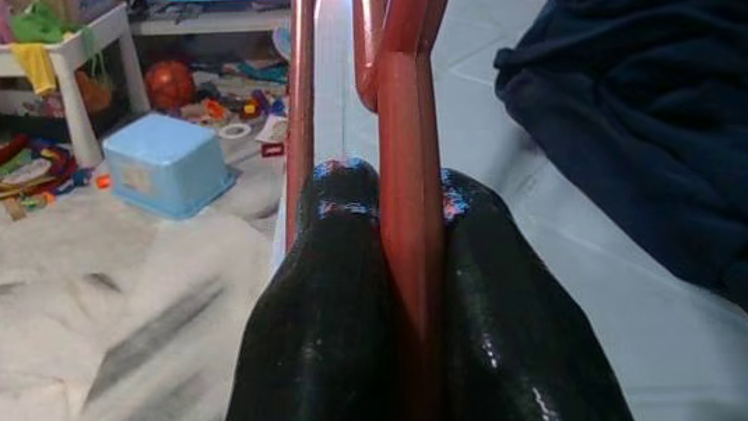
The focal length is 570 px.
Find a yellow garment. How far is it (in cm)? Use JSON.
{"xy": [32, 58], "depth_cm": 152.7}
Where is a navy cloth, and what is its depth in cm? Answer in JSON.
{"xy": [655, 79], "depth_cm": 26.1}
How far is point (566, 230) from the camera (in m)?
0.231
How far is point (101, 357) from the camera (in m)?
1.094
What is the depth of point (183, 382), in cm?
103.2
